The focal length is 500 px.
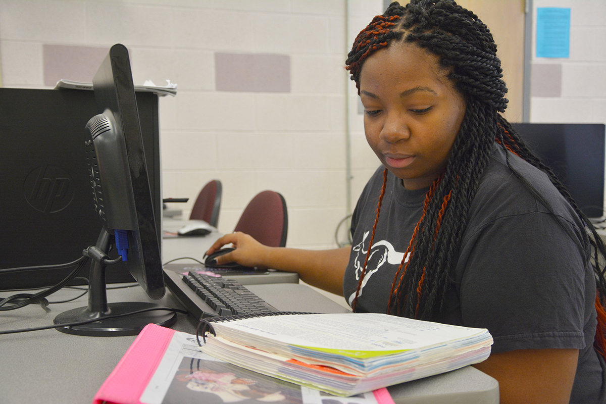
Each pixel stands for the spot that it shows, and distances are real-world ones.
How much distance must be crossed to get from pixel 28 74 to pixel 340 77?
1912 millimetres

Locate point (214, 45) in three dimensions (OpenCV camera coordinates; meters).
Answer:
(-0.56, -0.99, 3.19)

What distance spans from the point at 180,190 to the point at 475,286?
272 cm

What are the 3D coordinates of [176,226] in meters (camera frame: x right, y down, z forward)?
(-0.61, 0.12, 2.44)

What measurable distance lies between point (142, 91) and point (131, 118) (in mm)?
507

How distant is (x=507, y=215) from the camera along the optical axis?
733 millimetres

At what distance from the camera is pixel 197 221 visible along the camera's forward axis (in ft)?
8.01

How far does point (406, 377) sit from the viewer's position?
53 centimetres

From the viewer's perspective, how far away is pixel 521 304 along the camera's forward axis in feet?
2.27

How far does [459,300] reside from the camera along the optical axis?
2.62 ft

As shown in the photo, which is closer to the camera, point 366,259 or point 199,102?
point 366,259

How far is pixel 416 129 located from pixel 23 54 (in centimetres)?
288

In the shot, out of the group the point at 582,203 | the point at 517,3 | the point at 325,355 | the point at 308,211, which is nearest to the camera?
the point at 325,355

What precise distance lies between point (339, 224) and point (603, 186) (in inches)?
67.0

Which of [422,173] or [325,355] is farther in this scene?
[422,173]

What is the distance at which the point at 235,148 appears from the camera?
3283 mm

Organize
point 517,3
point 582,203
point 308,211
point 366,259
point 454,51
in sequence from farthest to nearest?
1. point 308,211
2. point 517,3
3. point 582,203
4. point 366,259
5. point 454,51

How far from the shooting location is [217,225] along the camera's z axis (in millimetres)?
2562

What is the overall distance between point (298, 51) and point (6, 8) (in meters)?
1.73

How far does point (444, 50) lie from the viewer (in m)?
0.80

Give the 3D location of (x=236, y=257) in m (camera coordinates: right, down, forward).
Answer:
(-0.17, 0.14, 1.29)

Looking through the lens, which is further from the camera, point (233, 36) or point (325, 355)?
point (233, 36)

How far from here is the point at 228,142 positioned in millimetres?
3270
